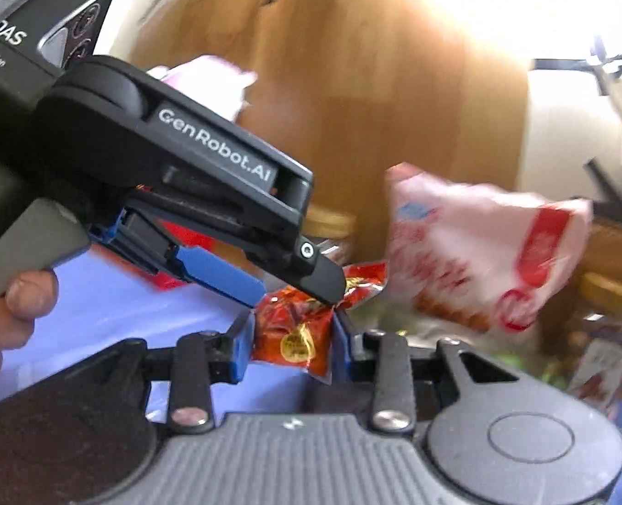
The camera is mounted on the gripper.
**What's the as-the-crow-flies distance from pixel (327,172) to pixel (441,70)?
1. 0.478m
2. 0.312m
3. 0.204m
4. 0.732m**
3

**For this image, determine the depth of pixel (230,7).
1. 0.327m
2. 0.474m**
2

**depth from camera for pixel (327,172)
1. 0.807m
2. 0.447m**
2

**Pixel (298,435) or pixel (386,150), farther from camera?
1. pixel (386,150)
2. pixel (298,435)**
1

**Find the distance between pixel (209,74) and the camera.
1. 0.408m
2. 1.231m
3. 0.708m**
1

